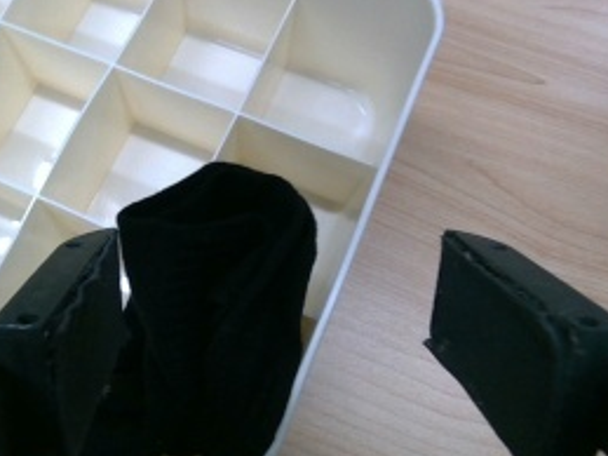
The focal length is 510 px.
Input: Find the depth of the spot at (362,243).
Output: It's 9.5 inches away.
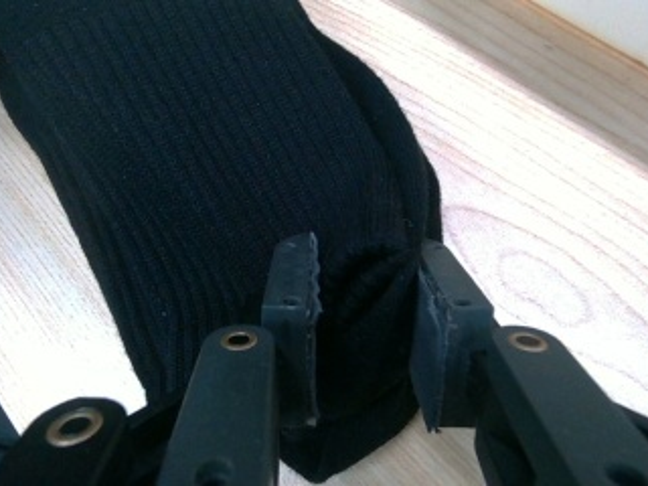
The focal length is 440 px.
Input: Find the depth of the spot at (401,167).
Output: It's 4.0 inches away.
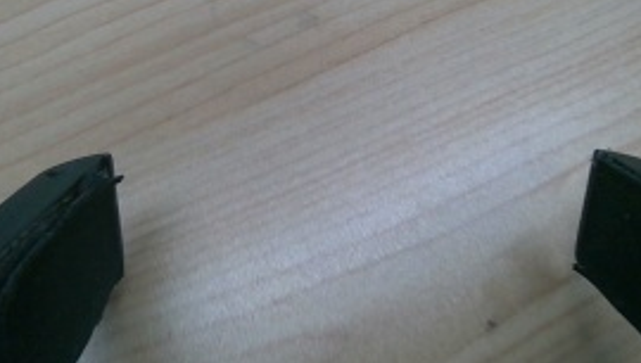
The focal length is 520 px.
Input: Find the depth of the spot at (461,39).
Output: It's 5.1 inches away.
